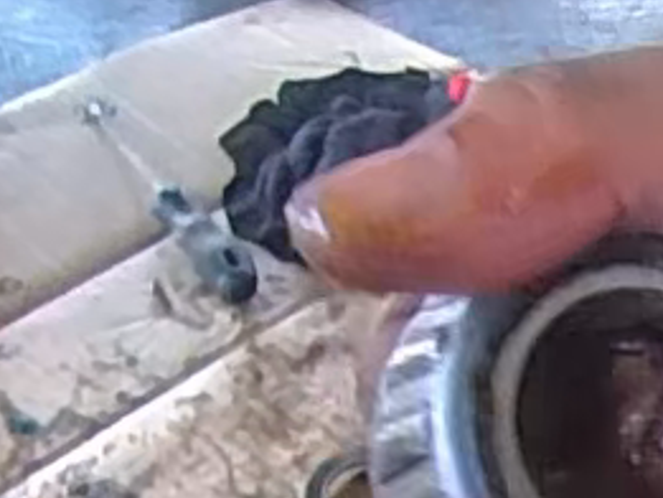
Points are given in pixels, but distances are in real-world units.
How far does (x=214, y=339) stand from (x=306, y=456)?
104mm

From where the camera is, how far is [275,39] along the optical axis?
3.369 ft

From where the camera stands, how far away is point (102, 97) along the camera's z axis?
0.972 meters

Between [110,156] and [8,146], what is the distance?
64mm

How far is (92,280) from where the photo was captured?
852mm

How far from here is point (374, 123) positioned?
3.020 feet

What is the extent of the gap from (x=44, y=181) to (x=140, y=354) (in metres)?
0.174

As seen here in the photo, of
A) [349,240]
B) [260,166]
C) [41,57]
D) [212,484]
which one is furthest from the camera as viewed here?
[41,57]

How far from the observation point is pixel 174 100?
0.963 m

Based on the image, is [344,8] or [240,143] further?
[344,8]

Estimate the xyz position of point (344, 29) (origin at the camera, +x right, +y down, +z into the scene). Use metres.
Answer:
(0.009, -0.156, 1.048)

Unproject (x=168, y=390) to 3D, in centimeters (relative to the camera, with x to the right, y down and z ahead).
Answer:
(-8.1, 7.1, 77.0)

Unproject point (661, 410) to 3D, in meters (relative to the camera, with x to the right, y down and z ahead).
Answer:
(0.038, 0.019, 0.171)

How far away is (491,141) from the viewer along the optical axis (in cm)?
15.9

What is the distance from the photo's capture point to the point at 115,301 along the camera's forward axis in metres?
0.836

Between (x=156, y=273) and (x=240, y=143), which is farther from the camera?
(x=240, y=143)

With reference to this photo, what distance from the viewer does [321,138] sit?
2.955ft

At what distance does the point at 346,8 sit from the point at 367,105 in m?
0.178

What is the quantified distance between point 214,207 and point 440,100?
168 millimetres

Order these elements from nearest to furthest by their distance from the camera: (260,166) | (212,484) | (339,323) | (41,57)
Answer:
(212,484) → (339,323) → (260,166) → (41,57)

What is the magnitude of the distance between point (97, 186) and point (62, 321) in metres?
0.120

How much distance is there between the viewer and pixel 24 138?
0.949 metres

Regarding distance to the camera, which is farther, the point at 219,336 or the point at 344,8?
the point at 344,8
